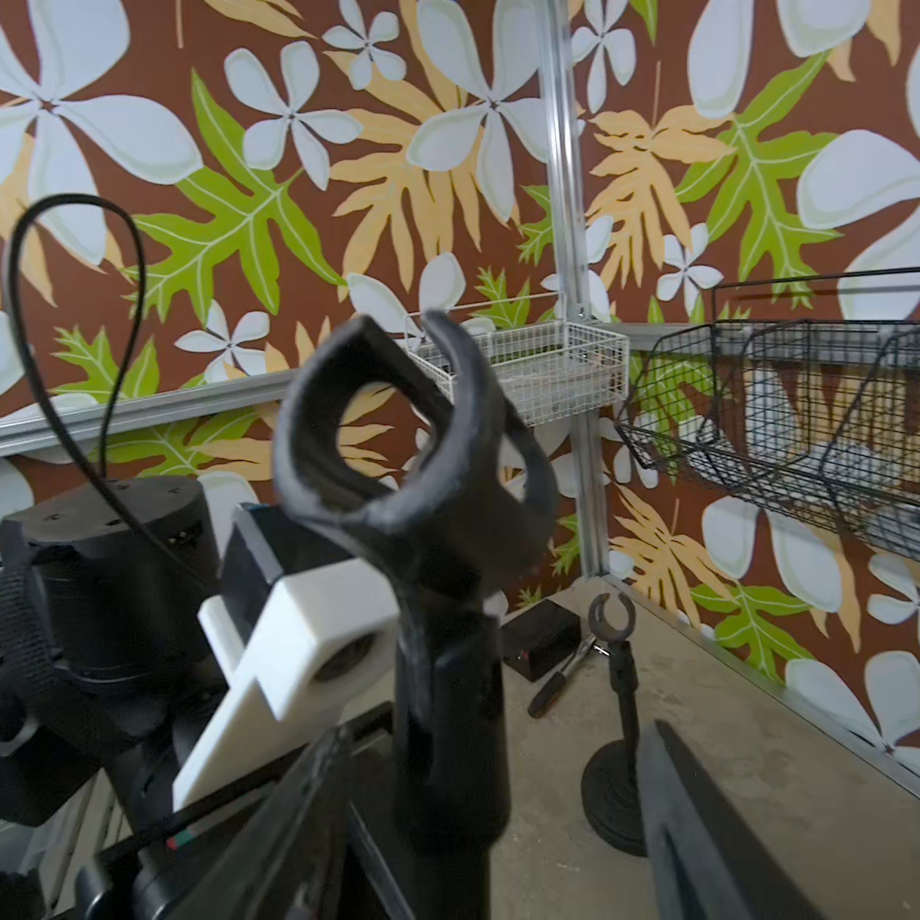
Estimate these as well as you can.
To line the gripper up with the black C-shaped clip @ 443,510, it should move 0.007 m to the left and 0.052 m up.
